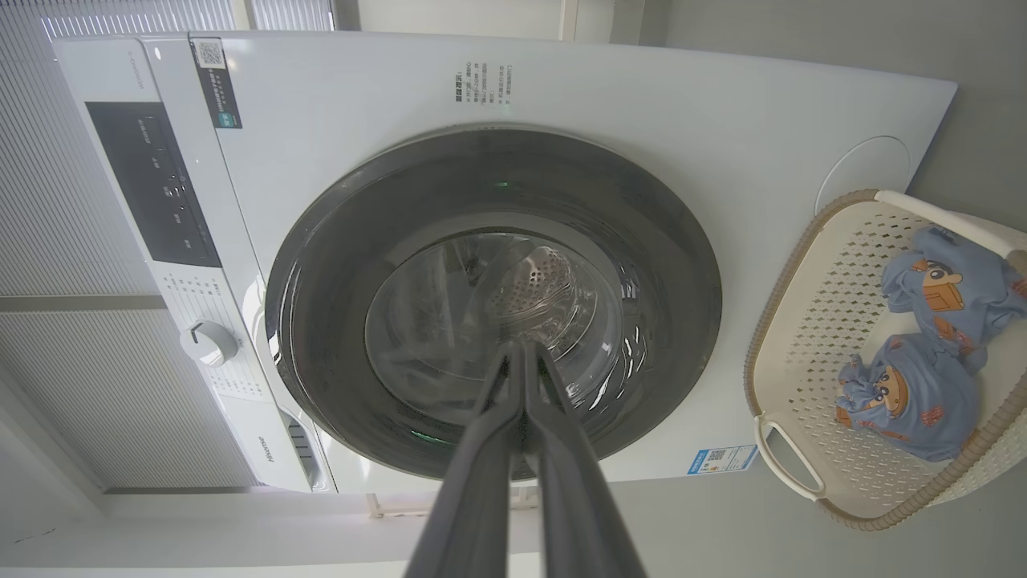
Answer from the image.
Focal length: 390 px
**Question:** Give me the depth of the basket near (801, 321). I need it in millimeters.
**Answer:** Approximately 468 mm.

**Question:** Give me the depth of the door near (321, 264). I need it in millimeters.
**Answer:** Approximately 351 mm.

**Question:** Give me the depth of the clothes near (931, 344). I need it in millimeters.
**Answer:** Approximately 368 mm.

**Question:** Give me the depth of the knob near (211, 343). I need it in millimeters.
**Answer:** Approximately 432 mm.

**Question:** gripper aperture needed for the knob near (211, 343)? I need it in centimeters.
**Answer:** Approximately 5.0 cm.

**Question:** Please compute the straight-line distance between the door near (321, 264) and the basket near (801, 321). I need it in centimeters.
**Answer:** The distance is about 53.7 cm.

